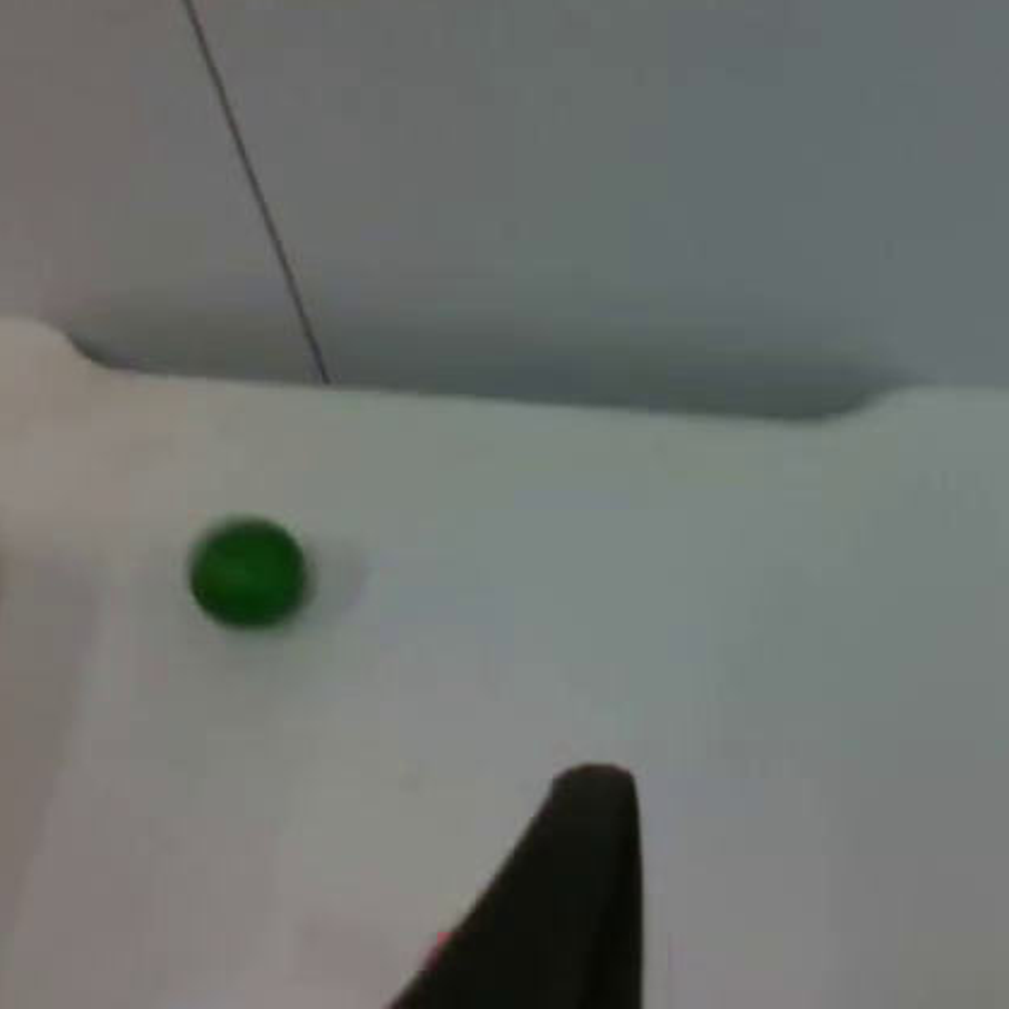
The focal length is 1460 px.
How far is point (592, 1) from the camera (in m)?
0.547
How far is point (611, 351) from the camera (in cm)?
69.0
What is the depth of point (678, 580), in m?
0.612
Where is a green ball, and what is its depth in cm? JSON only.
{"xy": [251, 563], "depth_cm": 58.5}
